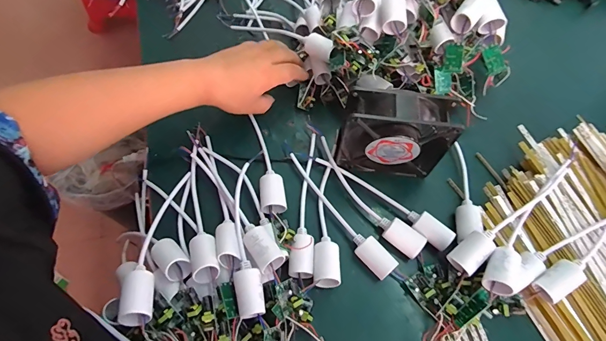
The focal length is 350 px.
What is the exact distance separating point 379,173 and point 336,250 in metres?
0.13

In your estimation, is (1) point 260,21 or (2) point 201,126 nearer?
(2) point 201,126

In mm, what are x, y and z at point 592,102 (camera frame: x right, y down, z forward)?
(450, -106, 543)

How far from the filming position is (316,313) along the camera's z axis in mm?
386

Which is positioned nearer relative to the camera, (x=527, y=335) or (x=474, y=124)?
(x=527, y=335)

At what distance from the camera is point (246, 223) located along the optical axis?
38.3 centimetres

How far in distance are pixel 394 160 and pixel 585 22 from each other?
493mm

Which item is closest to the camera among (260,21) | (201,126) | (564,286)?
(564,286)

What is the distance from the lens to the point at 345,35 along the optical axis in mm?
429

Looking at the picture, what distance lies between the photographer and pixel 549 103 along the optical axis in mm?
527

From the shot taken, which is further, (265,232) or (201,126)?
(201,126)

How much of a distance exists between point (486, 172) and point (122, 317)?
1.469 ft

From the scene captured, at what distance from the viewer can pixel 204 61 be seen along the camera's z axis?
41.0cm

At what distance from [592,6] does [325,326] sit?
70.5cm

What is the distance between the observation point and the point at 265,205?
1.328 feet

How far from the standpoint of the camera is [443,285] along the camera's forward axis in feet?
1.26

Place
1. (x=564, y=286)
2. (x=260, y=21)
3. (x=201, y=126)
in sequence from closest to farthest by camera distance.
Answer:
(x=564, y=286) → (x=201, y=126) → (x=260, y=21)

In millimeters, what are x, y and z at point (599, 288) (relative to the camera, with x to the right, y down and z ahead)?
(315, 125, 371)

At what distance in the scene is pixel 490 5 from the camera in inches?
16.83

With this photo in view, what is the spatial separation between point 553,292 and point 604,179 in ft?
0.50

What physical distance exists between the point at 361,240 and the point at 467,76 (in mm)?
282

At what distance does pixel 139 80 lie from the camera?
37.6 cm

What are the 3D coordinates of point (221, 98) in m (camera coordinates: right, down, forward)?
(-0.098, -0.086, 0.417)
